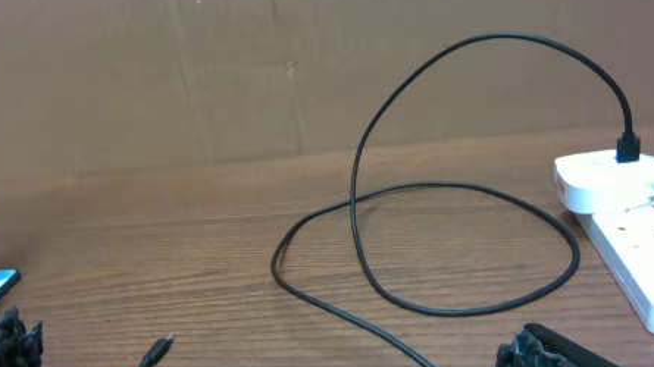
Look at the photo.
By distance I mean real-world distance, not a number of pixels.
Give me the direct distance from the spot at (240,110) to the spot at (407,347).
420 mm
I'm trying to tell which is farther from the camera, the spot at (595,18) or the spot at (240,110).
the spot at (240,110)
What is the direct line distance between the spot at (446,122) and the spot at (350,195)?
174 mm
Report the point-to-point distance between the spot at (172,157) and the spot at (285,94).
206 mm
